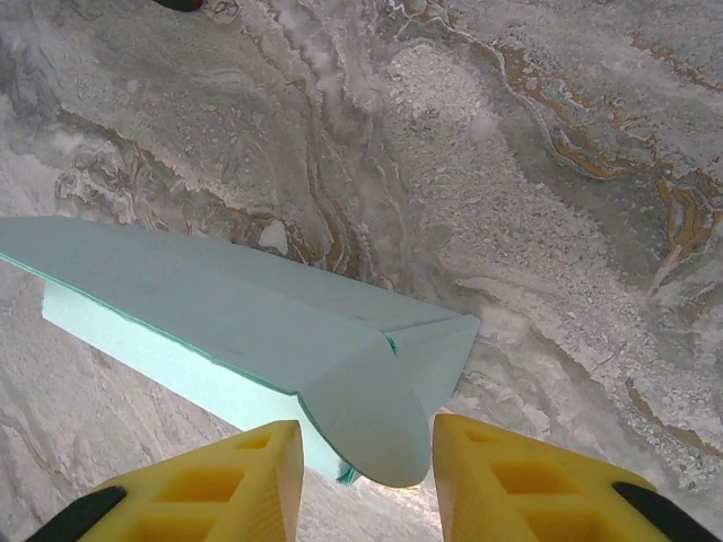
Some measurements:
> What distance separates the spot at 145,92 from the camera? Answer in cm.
31.7 cm, roughly.
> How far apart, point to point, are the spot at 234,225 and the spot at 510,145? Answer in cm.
Estimated: 16.5 cm.
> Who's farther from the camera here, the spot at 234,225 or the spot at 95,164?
The spot at 95,164, by depth.
